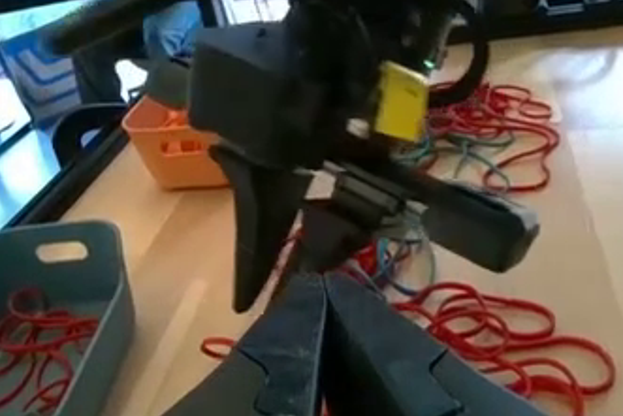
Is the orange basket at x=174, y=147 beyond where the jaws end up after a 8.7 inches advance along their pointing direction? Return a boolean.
True
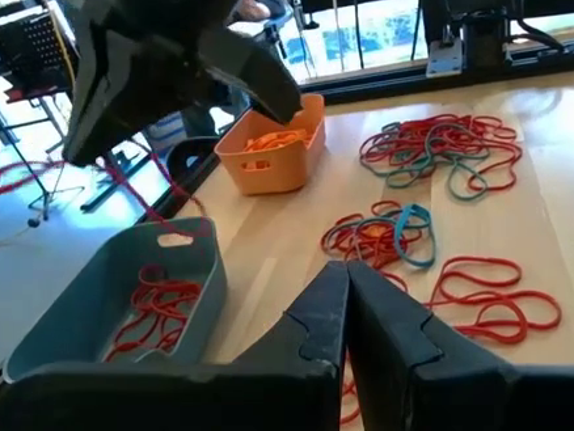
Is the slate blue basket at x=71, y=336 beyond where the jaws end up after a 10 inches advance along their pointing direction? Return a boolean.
False
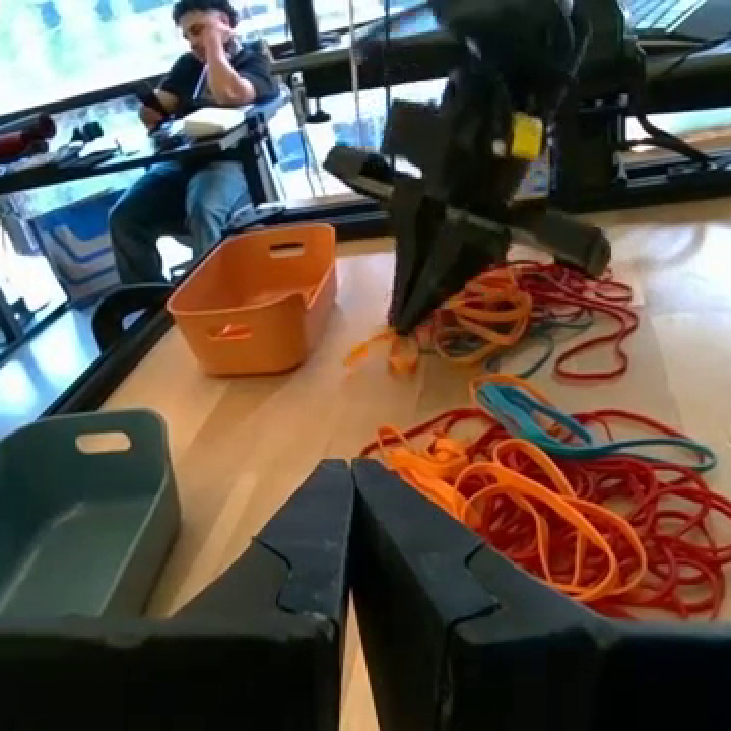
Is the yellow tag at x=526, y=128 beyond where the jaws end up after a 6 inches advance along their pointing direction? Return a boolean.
True
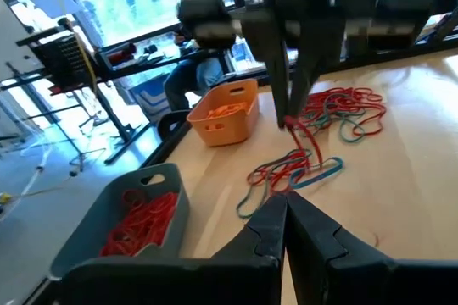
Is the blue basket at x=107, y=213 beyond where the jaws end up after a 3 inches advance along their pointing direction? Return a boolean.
True
